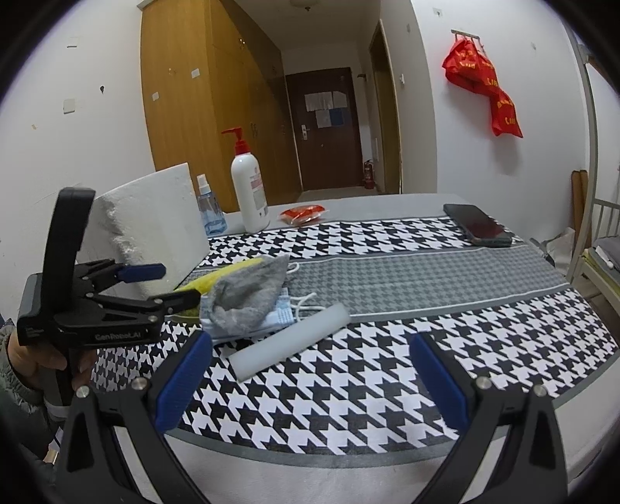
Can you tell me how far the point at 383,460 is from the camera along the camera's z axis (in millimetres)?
97

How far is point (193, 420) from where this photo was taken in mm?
131

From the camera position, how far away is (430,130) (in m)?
1.080

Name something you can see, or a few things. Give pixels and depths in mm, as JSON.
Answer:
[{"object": "pump bottle", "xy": [250, 190], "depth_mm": 393}, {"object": "houndstooth table cloth", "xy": [388, 380], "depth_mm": 148}, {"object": "small spray bottle", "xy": [209, 209], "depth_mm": 450}, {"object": "phone", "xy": [479, 225], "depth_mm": 309}, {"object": "white foam tube", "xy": [291, 346], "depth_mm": 179}, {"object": "grey cloth", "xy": [248, 289], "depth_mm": 197}]

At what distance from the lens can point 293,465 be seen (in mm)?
102

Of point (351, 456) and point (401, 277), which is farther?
point (401, 277)

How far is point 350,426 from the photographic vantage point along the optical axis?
12.2 cm

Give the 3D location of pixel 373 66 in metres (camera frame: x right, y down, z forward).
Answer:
(0.718, -2.256, 1.943)

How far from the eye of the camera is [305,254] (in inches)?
13.01

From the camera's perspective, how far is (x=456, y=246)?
0.944ft

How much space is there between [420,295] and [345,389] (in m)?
0.124

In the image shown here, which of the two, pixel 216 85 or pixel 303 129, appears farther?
pixel 303 129

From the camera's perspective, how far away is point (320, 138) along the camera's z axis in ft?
11.228

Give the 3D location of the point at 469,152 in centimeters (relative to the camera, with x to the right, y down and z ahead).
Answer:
(90.5, -63.4, 101.4)

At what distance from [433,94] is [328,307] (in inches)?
51.96

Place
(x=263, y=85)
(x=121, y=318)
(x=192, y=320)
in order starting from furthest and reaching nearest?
(x=263, y=85) → (x=192, y=320) → (x=121, y=318)

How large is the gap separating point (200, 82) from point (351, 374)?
66.09 inches

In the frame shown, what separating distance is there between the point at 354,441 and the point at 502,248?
0.321 meters
